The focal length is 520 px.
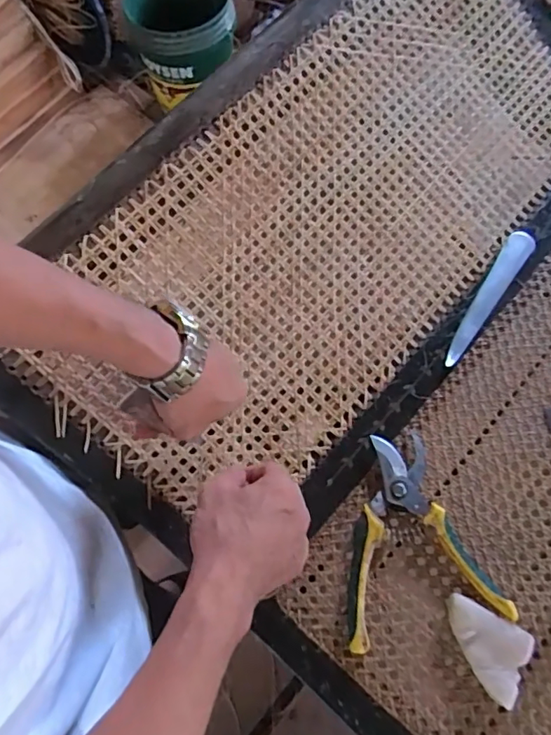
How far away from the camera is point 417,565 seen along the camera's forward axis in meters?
0.467

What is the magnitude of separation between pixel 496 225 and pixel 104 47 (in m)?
1.515

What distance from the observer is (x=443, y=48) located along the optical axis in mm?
583

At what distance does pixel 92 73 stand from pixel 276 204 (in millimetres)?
1485

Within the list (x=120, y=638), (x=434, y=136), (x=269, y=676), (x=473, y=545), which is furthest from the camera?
(x=269, y=676)

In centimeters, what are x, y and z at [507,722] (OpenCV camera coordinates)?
(18.6, 28.4, 41.4)

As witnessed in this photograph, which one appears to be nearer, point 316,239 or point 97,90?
point 316,239

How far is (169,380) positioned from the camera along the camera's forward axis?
0.352 meters

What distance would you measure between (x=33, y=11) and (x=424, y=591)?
1871mm

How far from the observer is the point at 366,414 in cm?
52.9

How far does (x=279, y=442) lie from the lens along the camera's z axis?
51.2 centimetres

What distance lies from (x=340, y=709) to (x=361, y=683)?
2.6 centimetres

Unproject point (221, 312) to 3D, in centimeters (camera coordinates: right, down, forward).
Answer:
(-5.2, -5.3, 50.5)

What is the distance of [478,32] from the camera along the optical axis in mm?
596

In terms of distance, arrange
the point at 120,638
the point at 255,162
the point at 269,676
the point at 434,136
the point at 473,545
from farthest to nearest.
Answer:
the point at 269,676 → the point at 434,136 → the point at 255,162 → the point at 473,545 → the point at 120,638

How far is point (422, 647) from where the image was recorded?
44.1 centimetres

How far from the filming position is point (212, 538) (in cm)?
37.2

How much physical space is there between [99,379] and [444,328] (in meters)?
0.352

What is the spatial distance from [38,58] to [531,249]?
1591 mm

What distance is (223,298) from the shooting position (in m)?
0.505

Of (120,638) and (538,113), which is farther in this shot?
(538,113)

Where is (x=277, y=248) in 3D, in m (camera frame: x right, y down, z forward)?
(0.003, -0.118, 0.521)

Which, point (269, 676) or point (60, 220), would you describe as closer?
point (60, 220)
